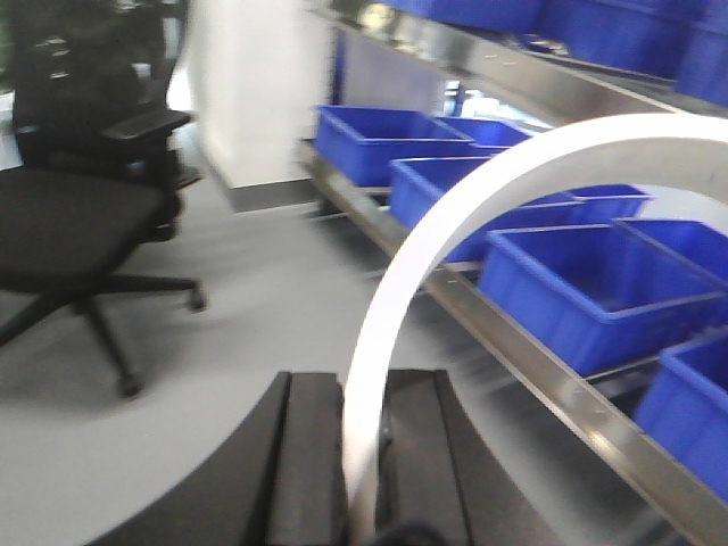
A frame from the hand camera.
Q: Which of point (163, 117) and point (273, 263) is the camera farther from?
(A) point (273, 263)
(B) point (163, 117)
A: (A)
Q: checking depth order, point (101, 159) or point (691, 516) nearer the camera?
(A) point (691, 516)
(B) point (101, 159)
A: (A)
Q: How much distance lies between point (691, 516) and point (118, 344), point to point?
(A) 2.18 m
(B) 1.28 m
(C) 6.27 m
(D) 3.69 m
A: (B)
Q: What's the camera's distance to point (255, 323)?
(A) 3.42 m
(B) 6.75 m
(C) 0.88 m
(D) 1.73 m
A: (D)
Q: farther from camera: point (352, 410) than point (118, 344)?
(A) No
(B) Yes
A: (A)
Q: Roughly how far is point (352, 410) from point (163, 117) in the actual scene?
(A) 0.92 m
(B) 1.34 m
A: (B)
